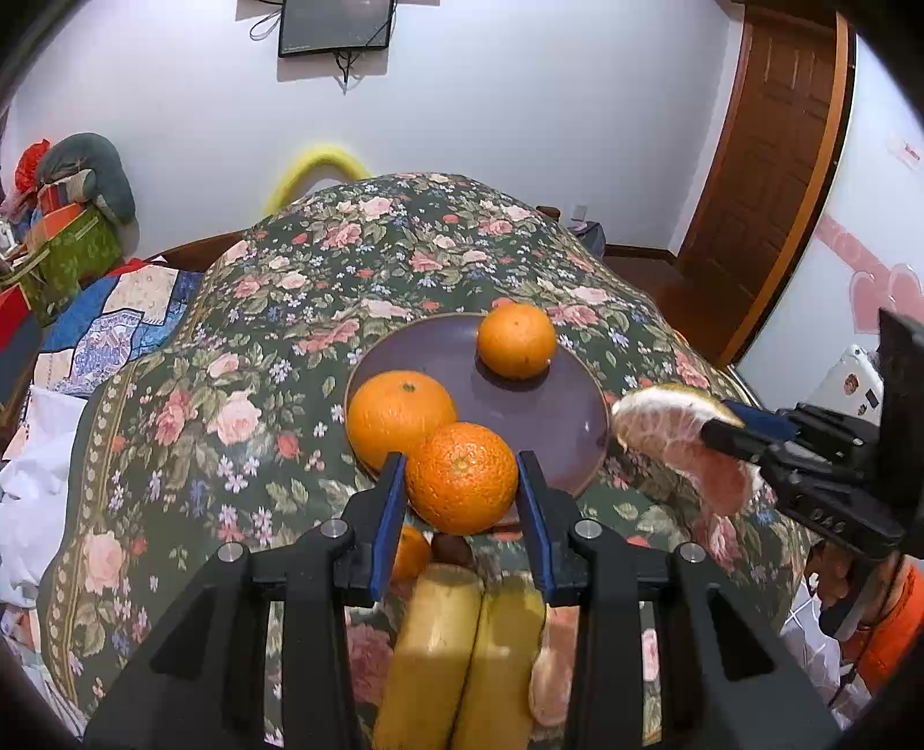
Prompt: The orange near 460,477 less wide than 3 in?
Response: Yes

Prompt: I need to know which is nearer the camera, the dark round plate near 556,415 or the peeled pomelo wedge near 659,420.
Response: peeled pomelo wedge

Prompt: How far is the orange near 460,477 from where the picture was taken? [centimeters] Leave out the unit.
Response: 9.6

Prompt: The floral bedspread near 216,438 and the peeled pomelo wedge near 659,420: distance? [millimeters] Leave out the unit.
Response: 294

